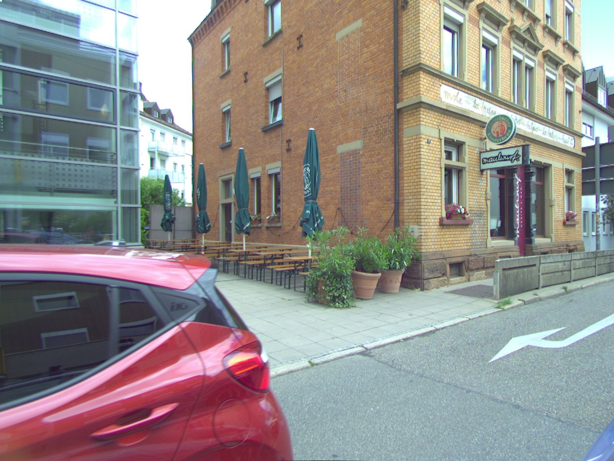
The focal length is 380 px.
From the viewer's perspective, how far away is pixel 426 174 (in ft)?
29.7

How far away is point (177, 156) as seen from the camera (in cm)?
4905

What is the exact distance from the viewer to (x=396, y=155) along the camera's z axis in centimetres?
938

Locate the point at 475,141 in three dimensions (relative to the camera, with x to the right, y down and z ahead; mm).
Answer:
(4704, -2365, 10385)

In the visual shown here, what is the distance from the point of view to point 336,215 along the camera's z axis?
1148 cm

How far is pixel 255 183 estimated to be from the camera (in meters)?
15.9

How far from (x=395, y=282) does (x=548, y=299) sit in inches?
131

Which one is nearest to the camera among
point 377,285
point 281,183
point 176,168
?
point 377,285

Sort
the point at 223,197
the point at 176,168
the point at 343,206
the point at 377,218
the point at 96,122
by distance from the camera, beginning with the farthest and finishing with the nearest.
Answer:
1. the point at 176,168
2. the point at 223,197
3. the point at 343,206
4. the point at 377,218
5. the point at 96,122

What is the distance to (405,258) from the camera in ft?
27.8

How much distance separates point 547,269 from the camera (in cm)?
905

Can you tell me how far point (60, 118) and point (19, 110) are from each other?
0.67m

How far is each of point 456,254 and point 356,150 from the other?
3.84 metres

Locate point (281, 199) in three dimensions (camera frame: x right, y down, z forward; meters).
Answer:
(-0.90, -1.07, 13.88)

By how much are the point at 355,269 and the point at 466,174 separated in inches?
176

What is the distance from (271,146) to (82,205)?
7.27m

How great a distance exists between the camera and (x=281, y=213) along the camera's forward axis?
45.9 ft

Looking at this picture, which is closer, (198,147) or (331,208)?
(331,208)

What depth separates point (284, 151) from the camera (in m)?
13.7

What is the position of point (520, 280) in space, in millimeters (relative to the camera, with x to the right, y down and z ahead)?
(4780, 1068, 8317)

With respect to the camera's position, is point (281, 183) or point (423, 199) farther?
point (281, 183)

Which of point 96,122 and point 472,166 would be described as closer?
point 96,122

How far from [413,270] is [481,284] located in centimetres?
188
